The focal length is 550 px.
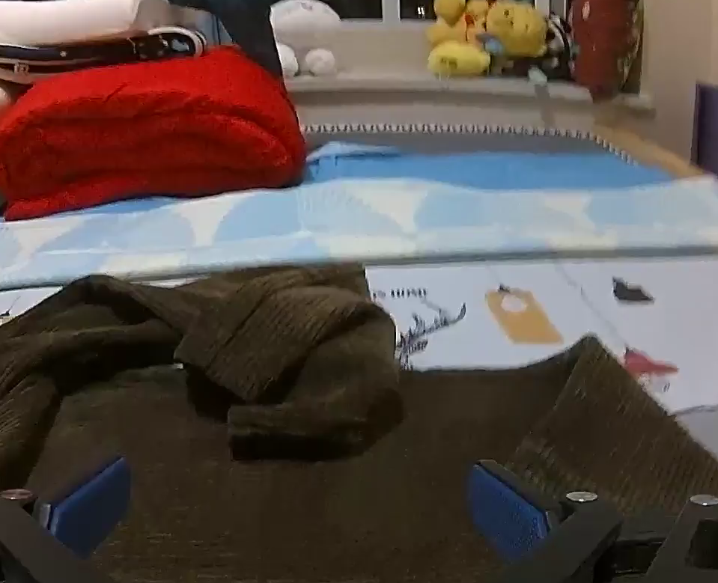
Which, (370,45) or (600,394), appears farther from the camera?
(370,45)

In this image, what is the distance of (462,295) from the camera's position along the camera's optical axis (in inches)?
24.79

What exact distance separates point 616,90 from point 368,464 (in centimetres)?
139.2

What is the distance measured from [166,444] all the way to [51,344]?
158 mm

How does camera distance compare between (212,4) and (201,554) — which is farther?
(212,4)

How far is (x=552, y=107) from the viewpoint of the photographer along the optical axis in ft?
4.613

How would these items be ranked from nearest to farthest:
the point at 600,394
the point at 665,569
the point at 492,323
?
the point at 665,569
the point at 600,394
the point at 492,323

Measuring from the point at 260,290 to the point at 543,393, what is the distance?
0.260m

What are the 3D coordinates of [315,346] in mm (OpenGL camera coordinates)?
(-34, -43, -439)

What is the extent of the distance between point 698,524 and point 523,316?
52.8 cm

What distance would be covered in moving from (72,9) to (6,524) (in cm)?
107.7

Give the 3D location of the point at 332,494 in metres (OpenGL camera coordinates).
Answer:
(-0.017, -0.138, -0.366)

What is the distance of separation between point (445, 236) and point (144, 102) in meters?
0.517

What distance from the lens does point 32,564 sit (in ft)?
0.196

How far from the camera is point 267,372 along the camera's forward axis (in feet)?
1.374

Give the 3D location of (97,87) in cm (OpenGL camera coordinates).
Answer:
(-42.7, 35.2, -82.4)

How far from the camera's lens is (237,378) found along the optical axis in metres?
0.414

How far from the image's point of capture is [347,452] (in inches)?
15.93

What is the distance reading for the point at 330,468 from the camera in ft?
1.277

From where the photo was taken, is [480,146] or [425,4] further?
[425,4]

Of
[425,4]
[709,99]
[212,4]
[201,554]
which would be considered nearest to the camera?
[201,554]

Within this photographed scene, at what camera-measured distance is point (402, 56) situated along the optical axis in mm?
1611

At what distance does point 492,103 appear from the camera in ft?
4.594
